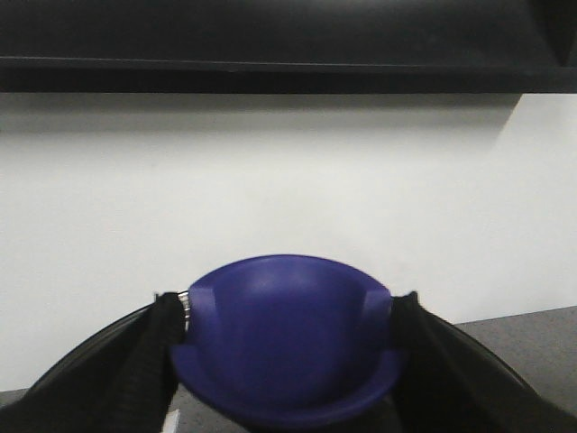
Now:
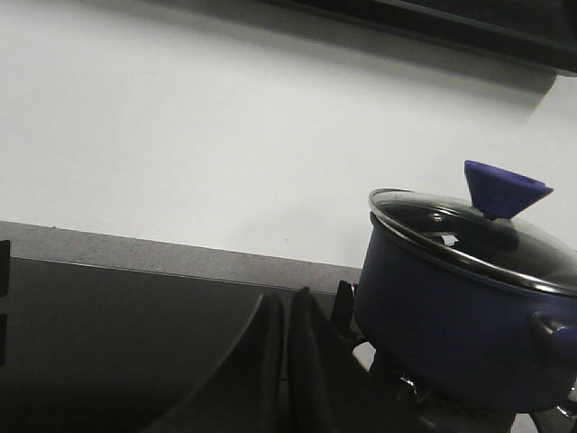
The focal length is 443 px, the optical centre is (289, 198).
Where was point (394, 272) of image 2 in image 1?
out of view
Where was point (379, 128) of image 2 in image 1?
[318, 193]
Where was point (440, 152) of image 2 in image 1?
[397, 200]
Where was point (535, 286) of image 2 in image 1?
out of view
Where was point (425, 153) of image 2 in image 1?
[380, 206]
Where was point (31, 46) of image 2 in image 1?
out of view
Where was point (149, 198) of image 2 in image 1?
[42, 343]
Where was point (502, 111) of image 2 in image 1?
[465, 137]
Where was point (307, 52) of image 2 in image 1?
[205, 126]
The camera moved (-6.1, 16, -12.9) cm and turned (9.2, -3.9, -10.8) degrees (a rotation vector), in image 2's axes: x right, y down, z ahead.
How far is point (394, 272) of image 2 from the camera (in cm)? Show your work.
Same point in image 1: out of view, so can't triangulate
Depth by eye ≈ 29.4 cm
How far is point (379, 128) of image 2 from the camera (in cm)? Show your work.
Same point in image 1: (318, 193)
Lens distortion: small
Without the rotation = (318, 193) rotated by (-9.2, 3.9, 10.8) degrees = (343, 273)
Shift in y = 273 - 128 = 145 px
Pixels from centre = 273 - 198 = 75 px
Depth = (focal length · move down - pixels from centre · move ahead) / shift = (443 · 16 - 75 · (-12.9)) / 145 = (7088 - (-967.5)) / 145 = 8055.5 / 145 = 55.6 cm
